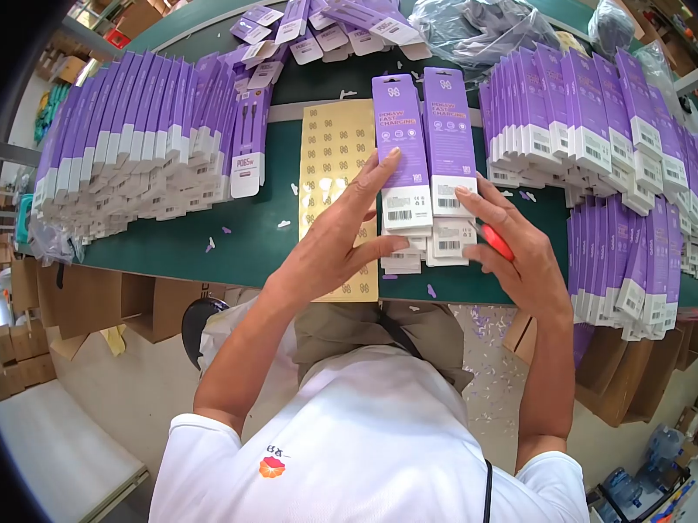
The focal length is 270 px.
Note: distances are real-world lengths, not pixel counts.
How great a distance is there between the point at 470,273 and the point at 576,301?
0.195 m

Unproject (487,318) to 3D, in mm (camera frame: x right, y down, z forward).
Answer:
(620, 257, 1071)

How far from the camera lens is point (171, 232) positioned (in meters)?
0.457

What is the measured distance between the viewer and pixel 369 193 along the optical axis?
263 millimetres

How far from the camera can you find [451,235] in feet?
0.924

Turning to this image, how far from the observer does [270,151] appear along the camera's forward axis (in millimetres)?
430

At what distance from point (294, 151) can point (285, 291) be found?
257 mm

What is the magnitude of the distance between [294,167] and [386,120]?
195mm

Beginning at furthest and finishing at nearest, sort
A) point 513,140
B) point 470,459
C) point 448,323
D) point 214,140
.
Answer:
point 448,323
point 214,140
point 513,140
point 470,459

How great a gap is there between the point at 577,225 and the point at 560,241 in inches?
1.72

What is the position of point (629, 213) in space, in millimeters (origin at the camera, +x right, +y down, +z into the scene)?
(420, -84, 229)

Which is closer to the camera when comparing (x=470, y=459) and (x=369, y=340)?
(x=470, y=459)

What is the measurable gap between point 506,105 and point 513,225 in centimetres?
22.0

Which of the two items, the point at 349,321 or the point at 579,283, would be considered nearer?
the point at 579,283

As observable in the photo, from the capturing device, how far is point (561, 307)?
0.224m

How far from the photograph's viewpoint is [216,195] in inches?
16.02

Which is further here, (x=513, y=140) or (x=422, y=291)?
(x=422, y=291)

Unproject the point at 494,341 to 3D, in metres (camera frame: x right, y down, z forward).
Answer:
(0.663, 0.367, 1.053)

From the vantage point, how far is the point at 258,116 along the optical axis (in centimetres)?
39.4

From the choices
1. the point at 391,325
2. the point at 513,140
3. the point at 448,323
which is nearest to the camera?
the point at 513,140

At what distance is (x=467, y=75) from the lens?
370 mm

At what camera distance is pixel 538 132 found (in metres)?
0.243

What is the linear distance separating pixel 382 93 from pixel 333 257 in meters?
0.206
